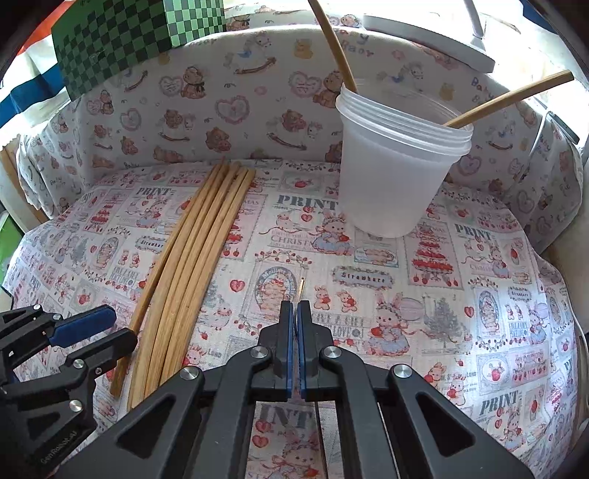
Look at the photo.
Input: what is distance of the spot at pixel column 386, row 412 to the camera
In cm, please. Roughly is fine.
Output: 6 centimeters
Input: what is distance of the spot at pixel column 332, row 264 to the camera
In cm, please. Roughly is fine.
Output: 16 centimeters
Input: what is distance of the spot at pixel column 428, row 157 to the camera
In cm, please. Roughly is fine.
Output: 10 centimeters
Input: what is distance of the spot at pixel column 457, row 130 to the camera
In cm, please. Roughly is fine.
Output: 9 centimeters
Input: what is distance of the spot at pixel column 208, row 94 to the camera
In cm, please. Roughly is fine.
Output: 17 centimeters
Input: what is distance of the spot at pixel column 480, row 235 to the camera
In cm, please. Roughly is fine.
Output: 18 centimeters
Input: please estimate depth for the spot at pixel column 484, row 313
In cm, please. Roughly is fine.
Output: 13 centimeters
Input: Compute the norm of the vector from the spot at pixel column 428, row 157 to the spot at pixel column 480, row 235. In cm, please. Roughly is fine.
Output: 14 centimeters
